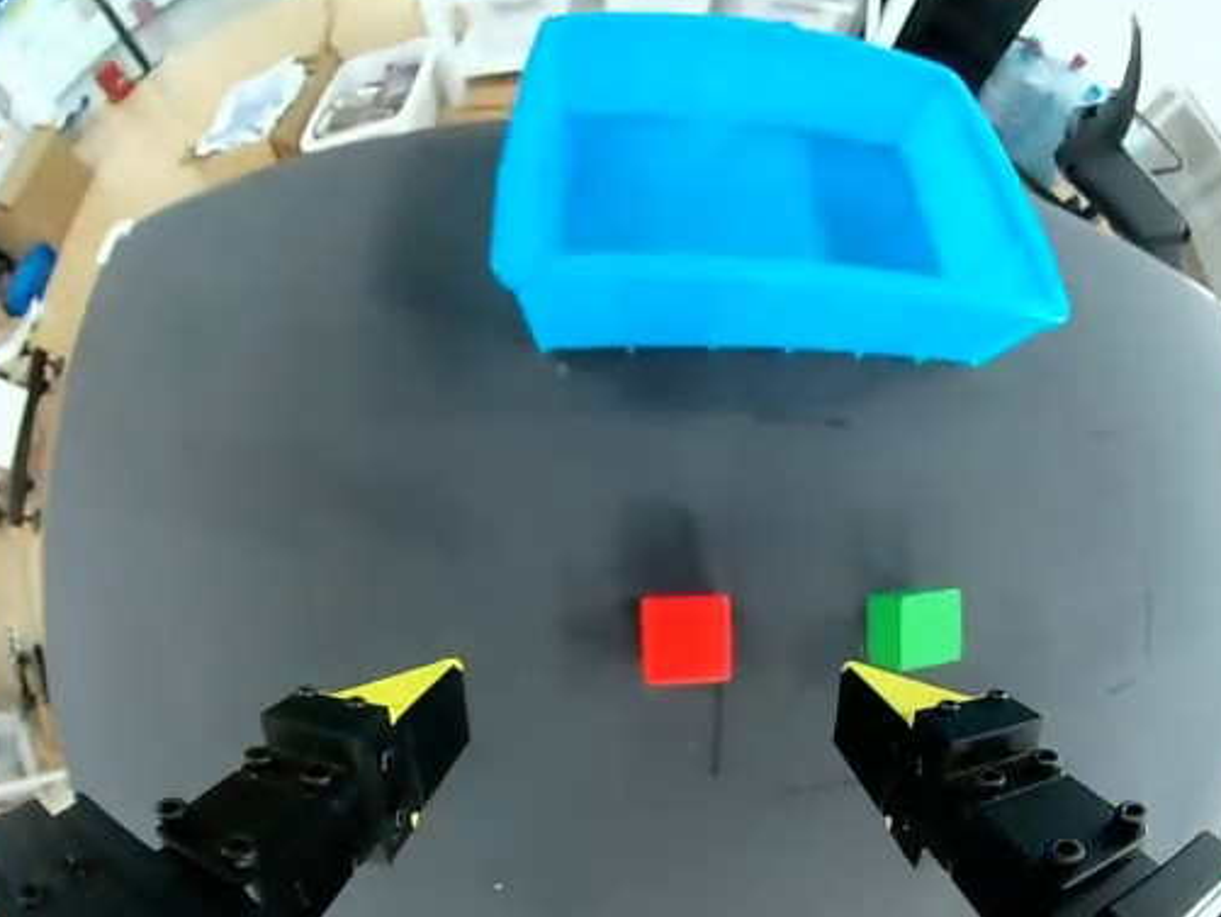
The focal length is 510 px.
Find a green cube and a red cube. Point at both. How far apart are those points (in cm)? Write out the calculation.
Green cube: at (913, 626), depth ≈ 17.3 cm
Red cube: at (687, 628), depth ≈ 17.0 cm
Difference across the image ≈ 8.8 cm
Depth difference = 17.3 − 17.0 = 0.3 cm
Total distance = √(difference across the image² + depth difference²) = √(8.8² + 0.3²) = 8.8 cm
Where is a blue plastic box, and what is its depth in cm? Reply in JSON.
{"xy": [723, 183], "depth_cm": 23.1}
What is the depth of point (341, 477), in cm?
19.7
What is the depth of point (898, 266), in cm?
23.1
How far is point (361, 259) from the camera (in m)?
0.217
